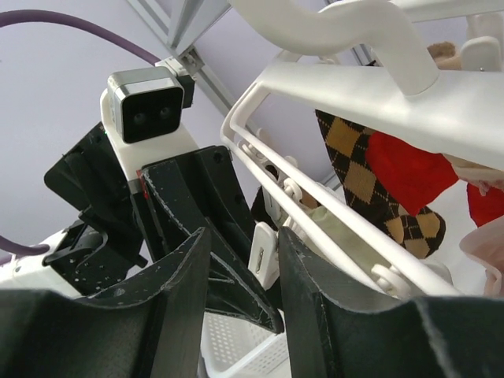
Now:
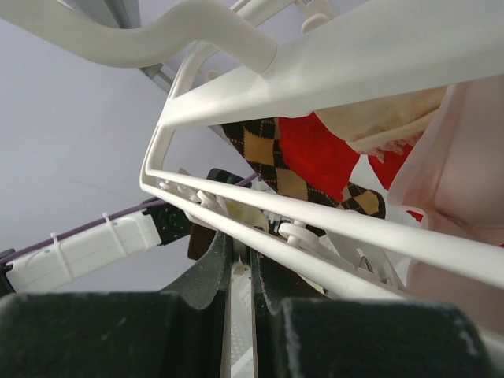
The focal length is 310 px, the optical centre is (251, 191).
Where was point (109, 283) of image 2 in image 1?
hidden
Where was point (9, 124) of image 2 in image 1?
[47, 98]
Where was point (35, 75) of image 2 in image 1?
[81, 54]
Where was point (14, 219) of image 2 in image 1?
[32, 190]
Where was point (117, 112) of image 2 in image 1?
hidden
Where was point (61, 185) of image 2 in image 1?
hidden
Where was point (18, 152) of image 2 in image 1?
[50, 125]
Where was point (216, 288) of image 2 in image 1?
on the gripper
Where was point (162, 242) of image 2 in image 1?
hidden
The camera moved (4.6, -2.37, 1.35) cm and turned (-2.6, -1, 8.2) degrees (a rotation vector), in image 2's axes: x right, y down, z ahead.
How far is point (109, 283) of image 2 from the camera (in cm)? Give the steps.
In image 1: hidden, so can't triangulate
Depth ≈ 74.0 cm
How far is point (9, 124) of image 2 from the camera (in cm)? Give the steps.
In image 1: (47, 98)
Lens distortion: small
With the camera's turn undone = (47, 98) rotated by (2.6, 1, -8.2) degrees = (40, 114)
Shift in x = 40 - 9 = 31 px
Pixels from centre = 40 - 251 = -211 px
Depth = (focal length · move right - pixels from centre · move ahead) / shift = (310 · 4.6 - (-211) · 1.35) / 31 = (1426 - (-284.85)) / 31 = 1710.85 / 31 = 55.2 cm
